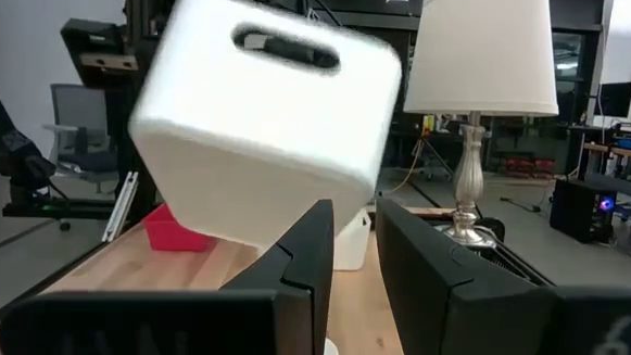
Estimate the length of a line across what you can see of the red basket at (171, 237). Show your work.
True size ≈ 10.7 cm
Edge pixels: (146, 218), (195, 251)
Size in pixels = √((195 - 146)² + (251 - 218)²) = 59 px
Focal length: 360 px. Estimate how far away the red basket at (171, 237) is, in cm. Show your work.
Distance from the camera = focal length · true size / size in pixels = 360 · 10.7 / 59 = 65.3 cm
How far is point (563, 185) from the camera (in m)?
3.45
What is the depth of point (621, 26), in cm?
455.4
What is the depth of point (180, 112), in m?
0.15
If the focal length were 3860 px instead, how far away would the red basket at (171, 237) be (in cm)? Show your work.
Distance from the camera = focal length · true size / size in pixels = 3860 · 10.7 / 59 = 700.0 cm
